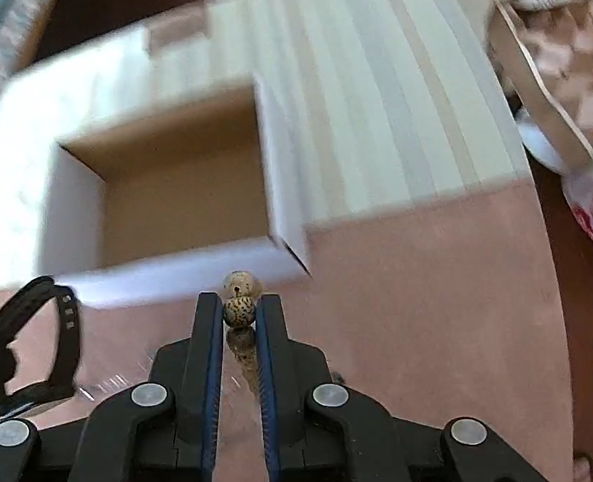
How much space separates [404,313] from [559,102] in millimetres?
501

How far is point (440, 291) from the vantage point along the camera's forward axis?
0.279 metres

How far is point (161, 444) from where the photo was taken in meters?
0.069

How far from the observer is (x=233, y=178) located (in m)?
0.343

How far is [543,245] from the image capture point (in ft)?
0.884

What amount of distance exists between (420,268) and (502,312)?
63 millimetres

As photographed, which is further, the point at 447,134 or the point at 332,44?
the point at 332,44

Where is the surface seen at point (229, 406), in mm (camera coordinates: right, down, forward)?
(-42, 112, 286)

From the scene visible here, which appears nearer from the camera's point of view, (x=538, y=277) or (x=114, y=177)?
(x=538, y=277)

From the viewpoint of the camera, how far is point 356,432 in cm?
6.9

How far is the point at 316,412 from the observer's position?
0.076 metres

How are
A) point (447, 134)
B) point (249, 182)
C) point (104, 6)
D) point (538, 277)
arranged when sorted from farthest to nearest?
point (104, 6)
point (249, 182)
point (447, 134)
point (538, 277)

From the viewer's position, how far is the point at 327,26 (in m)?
0.375

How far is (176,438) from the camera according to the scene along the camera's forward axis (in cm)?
7.0

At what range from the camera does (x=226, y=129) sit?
1.077 ft

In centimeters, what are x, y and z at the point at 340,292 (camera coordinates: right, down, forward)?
(2.9, 3.4, 29.5)

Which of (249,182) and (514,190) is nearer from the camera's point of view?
(514,190)

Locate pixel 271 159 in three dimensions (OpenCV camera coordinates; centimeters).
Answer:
(-1.4, -4.7, 25.7)

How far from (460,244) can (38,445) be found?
0.892 ft

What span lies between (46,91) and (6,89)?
0.328 ft

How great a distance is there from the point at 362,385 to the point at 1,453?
0.788ft

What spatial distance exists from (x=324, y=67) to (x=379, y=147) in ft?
0.307

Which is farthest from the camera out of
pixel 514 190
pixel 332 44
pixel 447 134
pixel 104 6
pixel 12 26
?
pixel 104 6
